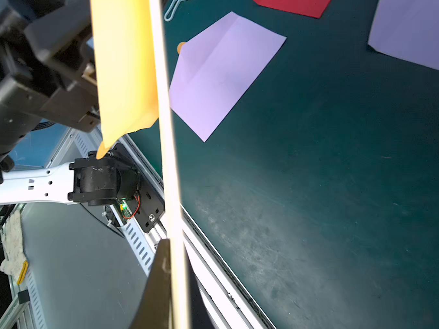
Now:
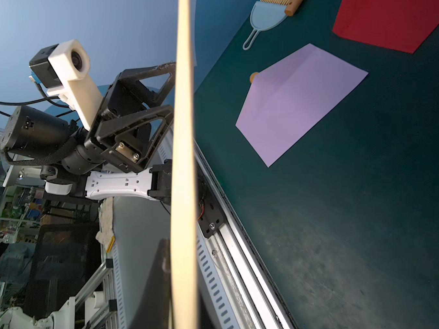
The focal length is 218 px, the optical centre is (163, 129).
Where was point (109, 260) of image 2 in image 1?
[23, 293]
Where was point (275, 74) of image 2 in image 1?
[201, 45]
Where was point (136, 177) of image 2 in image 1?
[47, 176]
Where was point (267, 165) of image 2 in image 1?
[203, 140]
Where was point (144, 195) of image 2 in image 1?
[63, 200]
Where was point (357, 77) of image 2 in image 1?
[277, 42]
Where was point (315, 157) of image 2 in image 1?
[248, 123]
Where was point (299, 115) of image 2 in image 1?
[229, 84]
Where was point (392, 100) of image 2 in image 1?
[308, 62]
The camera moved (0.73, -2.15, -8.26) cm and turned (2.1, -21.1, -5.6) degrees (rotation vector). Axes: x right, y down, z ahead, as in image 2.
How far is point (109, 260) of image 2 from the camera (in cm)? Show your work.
Same point in image 1: (23, 293)
Lens distortion: small, but non-square pixels can throw off triangulation
Depth by eye: about 79.8 cm
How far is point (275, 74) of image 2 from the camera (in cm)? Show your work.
Same point in image 1: (201, 45)
Lens distortion: small, but non-square pixels can throw off triangulation
Depth by eye: about 49.5 cm
